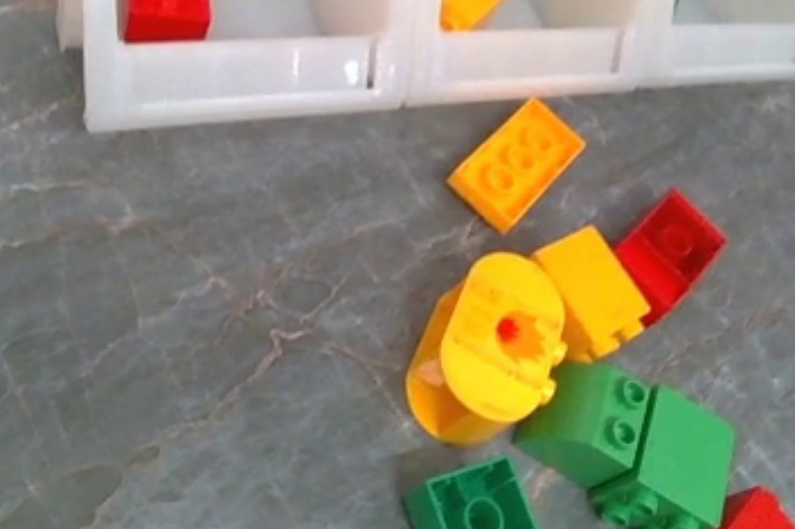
How far in front of the end effector tip, along its axis, is the containers near x=338, y=68, in m?

0.240

Left or right: where is the containers near x=338, y=68 relative to the jaws?

left

